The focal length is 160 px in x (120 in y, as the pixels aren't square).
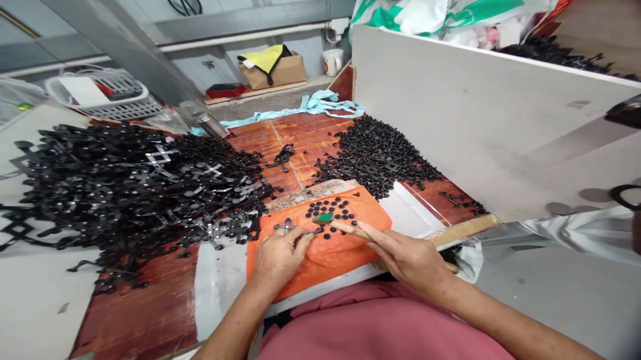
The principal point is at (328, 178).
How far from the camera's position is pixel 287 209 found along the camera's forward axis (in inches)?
15.80

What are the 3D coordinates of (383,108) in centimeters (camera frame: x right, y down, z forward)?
(19.2, -32.4, 54.7)

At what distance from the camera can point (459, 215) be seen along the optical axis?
377 mm

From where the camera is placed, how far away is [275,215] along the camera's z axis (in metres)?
0.39

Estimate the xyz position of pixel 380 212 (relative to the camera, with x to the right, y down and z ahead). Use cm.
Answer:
(12.2, 10.7, 36.9)

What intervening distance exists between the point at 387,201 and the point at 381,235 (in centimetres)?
19.0

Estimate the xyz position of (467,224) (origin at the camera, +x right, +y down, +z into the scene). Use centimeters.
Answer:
(31.6, 14.1, 35.8)

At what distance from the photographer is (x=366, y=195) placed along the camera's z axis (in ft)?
1.32

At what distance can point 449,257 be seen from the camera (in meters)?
0.82

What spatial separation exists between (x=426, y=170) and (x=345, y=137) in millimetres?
299

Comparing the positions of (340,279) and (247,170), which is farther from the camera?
(247,170)

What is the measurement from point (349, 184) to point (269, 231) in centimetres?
24.9

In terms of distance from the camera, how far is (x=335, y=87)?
2.161 ft

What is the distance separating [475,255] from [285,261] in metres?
1.02

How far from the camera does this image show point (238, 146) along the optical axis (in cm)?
61.9

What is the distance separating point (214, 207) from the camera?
42.6cm

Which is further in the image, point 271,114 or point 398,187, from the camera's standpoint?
point 271,114

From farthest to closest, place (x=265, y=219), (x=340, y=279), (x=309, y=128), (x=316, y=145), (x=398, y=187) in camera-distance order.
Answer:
(x=309, y=128)
(x=316, y=145)
(x=398, y=187)
(x=265, y=219)
(x=340, y=279)

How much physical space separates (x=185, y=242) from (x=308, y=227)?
0.29m

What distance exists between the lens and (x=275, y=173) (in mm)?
502

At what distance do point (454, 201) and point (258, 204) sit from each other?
499 mm

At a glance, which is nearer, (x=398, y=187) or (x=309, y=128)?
(x=398, y=187)

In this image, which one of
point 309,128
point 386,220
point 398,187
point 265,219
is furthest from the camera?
point 309,128
